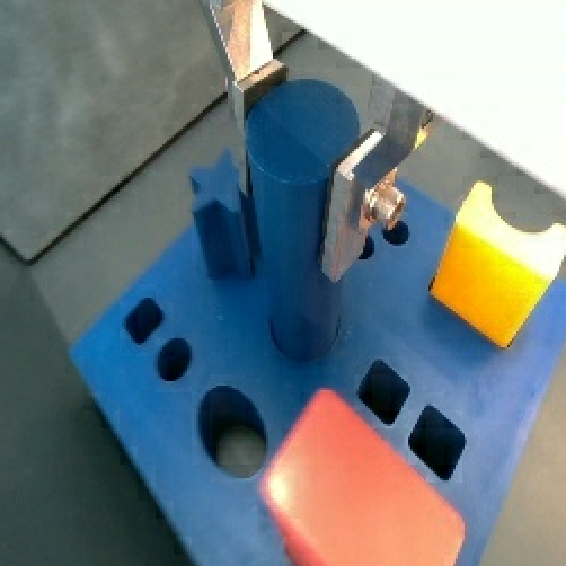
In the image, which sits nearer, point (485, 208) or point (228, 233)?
point (485, 208)

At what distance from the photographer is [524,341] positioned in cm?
20.5

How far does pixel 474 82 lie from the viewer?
2.59 inches

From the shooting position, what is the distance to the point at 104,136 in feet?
1.171

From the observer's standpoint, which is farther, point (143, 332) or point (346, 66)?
point (346, 66)

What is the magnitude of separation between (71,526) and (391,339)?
180 millimetres

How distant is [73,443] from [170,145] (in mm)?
269

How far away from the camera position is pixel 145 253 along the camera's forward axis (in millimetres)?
324

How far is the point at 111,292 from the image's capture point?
1.005 feet

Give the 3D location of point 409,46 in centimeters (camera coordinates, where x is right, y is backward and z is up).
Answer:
(2.5, -7.1, 3.6)

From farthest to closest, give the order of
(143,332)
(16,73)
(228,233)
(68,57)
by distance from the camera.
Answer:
(68,57) → (16,73) → (143,332) → (228,233)

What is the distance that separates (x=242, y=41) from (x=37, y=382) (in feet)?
0.646

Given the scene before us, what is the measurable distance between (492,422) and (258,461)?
13.8 centimetres

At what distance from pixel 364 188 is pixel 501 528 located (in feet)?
0.626

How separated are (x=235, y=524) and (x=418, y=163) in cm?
29.9

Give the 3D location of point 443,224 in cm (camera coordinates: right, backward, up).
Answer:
(11.2, -24.9, 3.1)

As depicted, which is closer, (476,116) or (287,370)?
(476,116)

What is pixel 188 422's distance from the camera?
196 millimetres

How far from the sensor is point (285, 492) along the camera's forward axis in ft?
0.275

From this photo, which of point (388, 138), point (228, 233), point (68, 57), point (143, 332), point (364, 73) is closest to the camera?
point (388, 138)

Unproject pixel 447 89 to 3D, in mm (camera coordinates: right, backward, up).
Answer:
(32, -70, 29)

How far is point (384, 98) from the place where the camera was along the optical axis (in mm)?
105

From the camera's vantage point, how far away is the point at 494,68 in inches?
2.46
